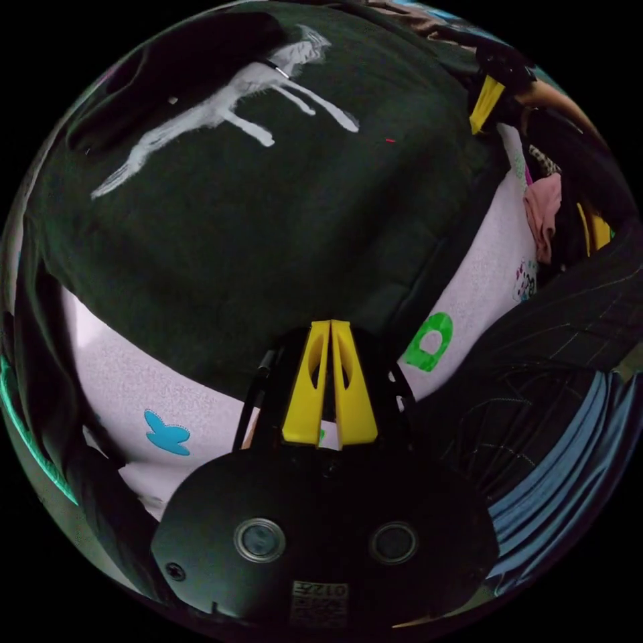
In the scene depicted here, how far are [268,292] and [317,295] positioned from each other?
0.142ft

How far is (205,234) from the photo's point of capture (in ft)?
0.418

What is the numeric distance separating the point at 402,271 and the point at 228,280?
17.1 cm

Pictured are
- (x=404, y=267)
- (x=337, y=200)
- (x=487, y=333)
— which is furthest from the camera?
(x=487, y=333)

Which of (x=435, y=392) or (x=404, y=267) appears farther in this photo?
(x=435, y=392)

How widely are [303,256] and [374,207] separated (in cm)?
8.5

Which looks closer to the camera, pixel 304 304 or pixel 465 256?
pixel 304 304

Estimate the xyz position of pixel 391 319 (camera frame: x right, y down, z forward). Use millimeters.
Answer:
(72, -8, 199)

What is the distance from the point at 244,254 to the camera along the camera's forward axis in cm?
14.3

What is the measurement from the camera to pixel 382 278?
0.182 meters

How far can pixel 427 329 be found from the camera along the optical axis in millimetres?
229

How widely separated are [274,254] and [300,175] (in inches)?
2.94

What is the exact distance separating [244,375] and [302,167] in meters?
0.205

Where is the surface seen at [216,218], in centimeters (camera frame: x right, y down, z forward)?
(-9.0, -8.9, 12.6)

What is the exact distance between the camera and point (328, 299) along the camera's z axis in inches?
6.87

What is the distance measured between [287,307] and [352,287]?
0.065 metres

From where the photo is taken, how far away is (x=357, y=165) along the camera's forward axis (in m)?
0.137

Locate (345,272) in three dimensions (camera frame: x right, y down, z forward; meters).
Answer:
(0.018, -0.049, 0.171)

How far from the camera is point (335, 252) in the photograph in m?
0.161

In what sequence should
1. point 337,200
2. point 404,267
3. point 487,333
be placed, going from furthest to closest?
point 487,333, point 404,267, point 337,200

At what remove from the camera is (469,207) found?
0.178 metres

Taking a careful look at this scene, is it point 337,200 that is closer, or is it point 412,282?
point 337,200

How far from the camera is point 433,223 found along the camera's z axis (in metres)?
0.175
